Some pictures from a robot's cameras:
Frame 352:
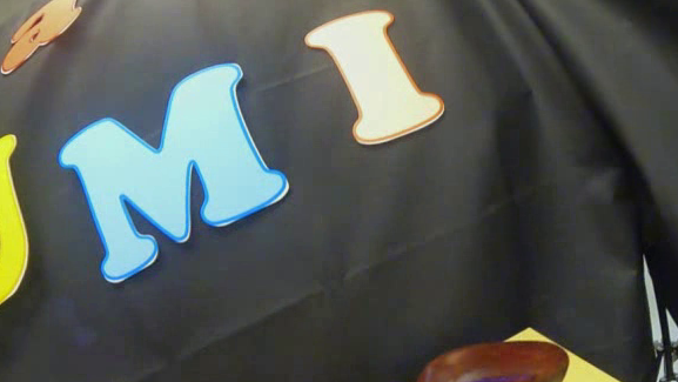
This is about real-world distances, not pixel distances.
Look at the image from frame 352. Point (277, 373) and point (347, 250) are 26 centimeters apart.
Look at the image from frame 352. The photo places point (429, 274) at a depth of 58 centimeters.
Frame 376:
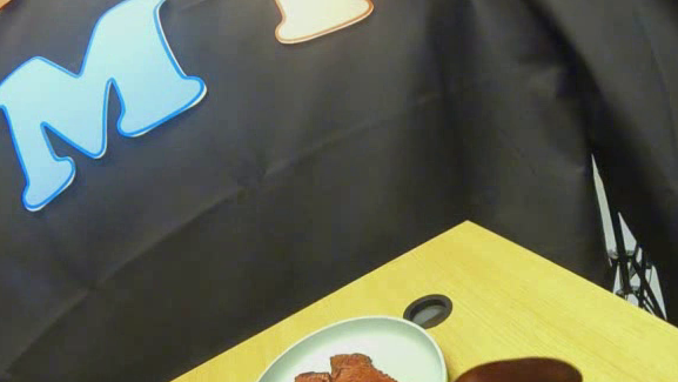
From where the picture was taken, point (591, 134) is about 55 centimeters away.
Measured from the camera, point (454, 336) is 31 centimeters away.
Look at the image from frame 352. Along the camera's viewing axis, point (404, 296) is 58 centimeters out.
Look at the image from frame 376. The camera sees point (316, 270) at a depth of 58 centimeters.
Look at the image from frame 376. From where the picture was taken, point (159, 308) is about 53 centimeters away.
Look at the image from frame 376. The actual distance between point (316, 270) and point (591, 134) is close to 53 centimeters.
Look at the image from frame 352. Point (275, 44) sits 64 centimeters from the camera.
